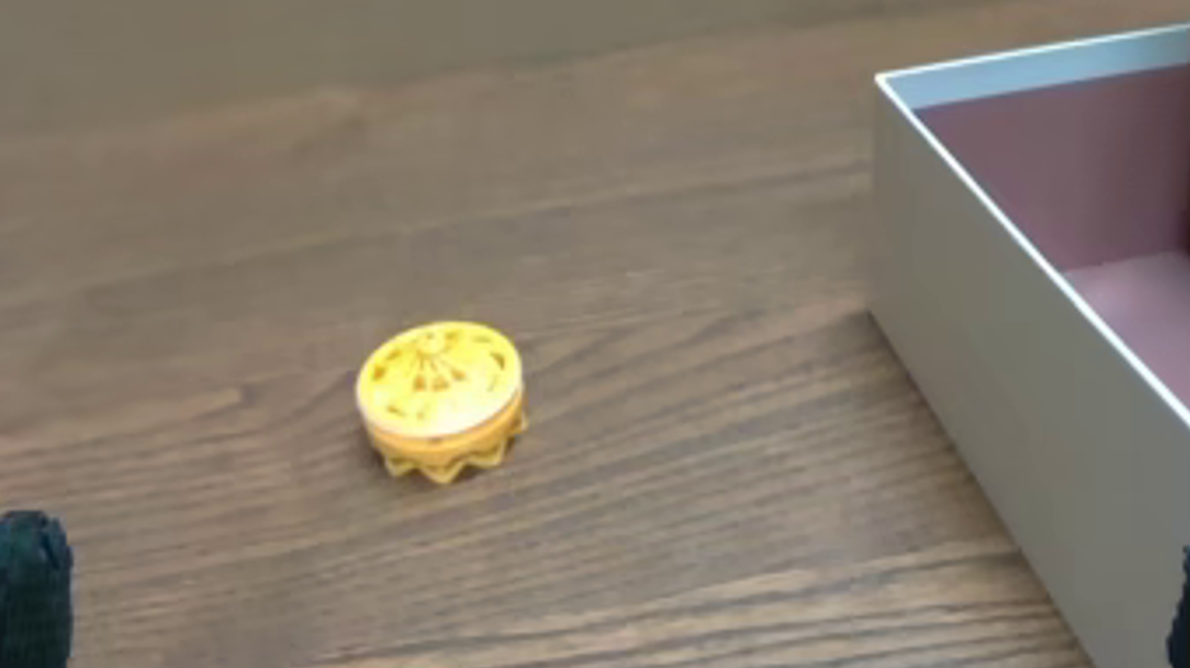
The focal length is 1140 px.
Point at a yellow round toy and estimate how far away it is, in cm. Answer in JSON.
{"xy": [442, 379], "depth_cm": 34.8}
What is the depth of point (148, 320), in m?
0.43
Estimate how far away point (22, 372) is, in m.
0.41
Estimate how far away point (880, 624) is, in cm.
28.7
